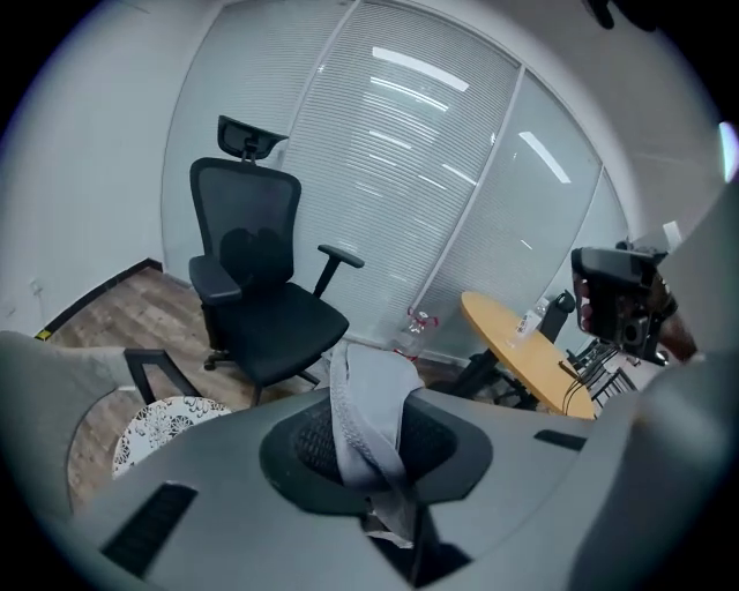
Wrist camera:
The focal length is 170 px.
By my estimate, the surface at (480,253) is 1031 millimeters from the camera.
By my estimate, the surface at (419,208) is 917 millimeters from the camera.
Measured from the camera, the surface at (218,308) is 587 millimeters away.
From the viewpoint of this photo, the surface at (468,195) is 857 millimeters away.
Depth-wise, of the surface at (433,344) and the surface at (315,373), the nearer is the surface at (315,373).
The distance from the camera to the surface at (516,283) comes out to 1128 millimeters.
